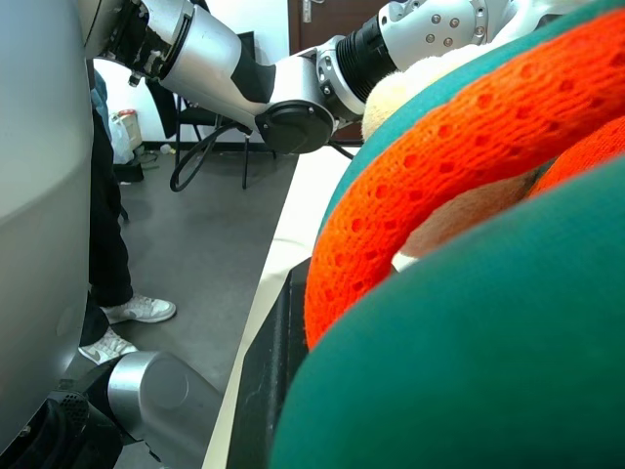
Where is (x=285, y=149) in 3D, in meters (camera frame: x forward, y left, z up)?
(0.347, 0.019, 0.075)

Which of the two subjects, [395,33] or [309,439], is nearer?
[309,439]

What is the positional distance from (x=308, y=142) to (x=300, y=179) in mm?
215

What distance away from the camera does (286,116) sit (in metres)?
0.31

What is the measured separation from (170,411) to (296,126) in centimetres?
30.9

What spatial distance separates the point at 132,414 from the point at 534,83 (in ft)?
1.41

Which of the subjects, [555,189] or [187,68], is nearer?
[555,189]

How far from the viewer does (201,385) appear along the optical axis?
1.440ft

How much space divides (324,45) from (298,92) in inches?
1.75

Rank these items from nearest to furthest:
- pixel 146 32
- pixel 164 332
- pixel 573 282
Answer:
pixel 573 282 → pixel 146 32 → pixel 164 332

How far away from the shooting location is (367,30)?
276 mm

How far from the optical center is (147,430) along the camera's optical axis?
382 mm

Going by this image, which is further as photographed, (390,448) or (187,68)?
(187,68)

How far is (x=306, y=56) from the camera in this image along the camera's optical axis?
12.35 inches

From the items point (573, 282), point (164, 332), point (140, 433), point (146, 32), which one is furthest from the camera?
point (164, 332)

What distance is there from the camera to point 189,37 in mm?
266

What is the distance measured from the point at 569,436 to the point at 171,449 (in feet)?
1.47

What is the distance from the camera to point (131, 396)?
14.63 inches

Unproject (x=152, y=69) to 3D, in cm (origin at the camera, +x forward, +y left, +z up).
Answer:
(27.2, 11.0, 11.6)

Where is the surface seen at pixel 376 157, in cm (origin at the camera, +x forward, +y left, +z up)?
(5.6, -1.0, 1.1)

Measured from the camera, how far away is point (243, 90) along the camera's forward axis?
0.973 ft

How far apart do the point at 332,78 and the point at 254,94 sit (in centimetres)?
6.2

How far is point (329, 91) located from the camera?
30.2cm
